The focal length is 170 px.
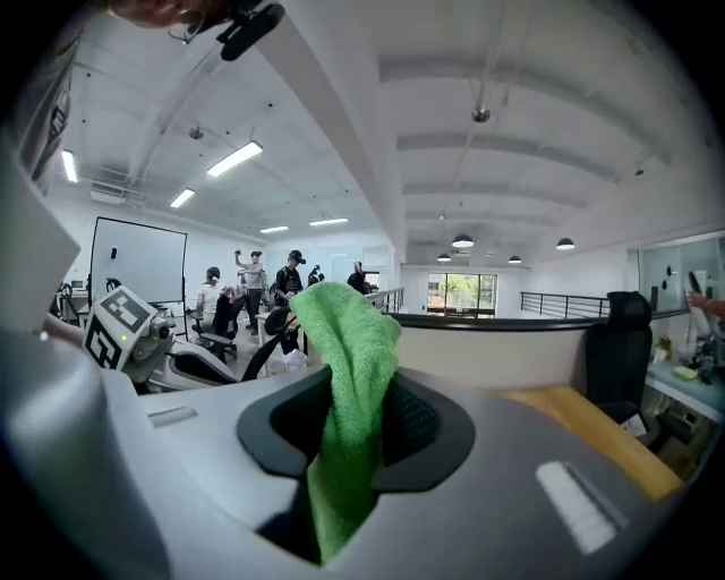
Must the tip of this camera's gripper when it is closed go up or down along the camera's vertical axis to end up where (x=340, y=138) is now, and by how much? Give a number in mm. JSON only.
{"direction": "up", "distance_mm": 1076}

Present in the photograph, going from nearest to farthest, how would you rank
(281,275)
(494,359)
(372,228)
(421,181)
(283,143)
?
(494,359), (281,275), (283,143), (421,181), (372,228)

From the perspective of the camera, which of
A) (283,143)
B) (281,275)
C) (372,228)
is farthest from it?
(372,228)

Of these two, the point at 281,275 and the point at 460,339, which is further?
the point at 281,275

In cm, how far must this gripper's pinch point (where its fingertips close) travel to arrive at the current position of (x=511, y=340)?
72.9

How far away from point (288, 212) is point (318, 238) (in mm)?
1430

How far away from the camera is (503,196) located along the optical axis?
3322 millimetres

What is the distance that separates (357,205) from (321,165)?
1.95 metres

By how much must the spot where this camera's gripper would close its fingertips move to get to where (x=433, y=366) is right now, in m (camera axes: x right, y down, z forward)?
(0.284, 0.270, 0.495)

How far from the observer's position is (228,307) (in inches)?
73.73

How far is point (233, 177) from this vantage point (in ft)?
10.54

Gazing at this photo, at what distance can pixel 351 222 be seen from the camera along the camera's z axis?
5.59 meters

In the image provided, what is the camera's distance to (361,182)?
1576 mm

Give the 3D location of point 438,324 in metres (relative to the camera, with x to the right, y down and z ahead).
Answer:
(0.297, 0.157, 0.619)

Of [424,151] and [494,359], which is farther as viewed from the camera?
[424,151]

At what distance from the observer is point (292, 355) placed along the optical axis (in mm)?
462

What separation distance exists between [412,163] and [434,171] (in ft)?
1.83

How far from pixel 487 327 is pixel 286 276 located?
2036mm

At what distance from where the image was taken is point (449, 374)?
0.58 metres

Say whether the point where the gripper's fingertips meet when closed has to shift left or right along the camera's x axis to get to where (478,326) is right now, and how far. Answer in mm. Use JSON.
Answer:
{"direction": "right", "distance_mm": 450}

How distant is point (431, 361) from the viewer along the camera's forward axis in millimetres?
606

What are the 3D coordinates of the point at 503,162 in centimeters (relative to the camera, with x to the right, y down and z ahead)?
(289.5, -248.8, 245.0)

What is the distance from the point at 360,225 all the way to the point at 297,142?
129.70 inches

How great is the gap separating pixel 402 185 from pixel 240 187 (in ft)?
14.10

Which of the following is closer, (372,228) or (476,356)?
(476,356)

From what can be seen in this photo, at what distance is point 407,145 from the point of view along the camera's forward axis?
8.462 ft

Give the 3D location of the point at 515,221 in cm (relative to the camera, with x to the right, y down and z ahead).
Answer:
(495.6, -201.3, 422.5)
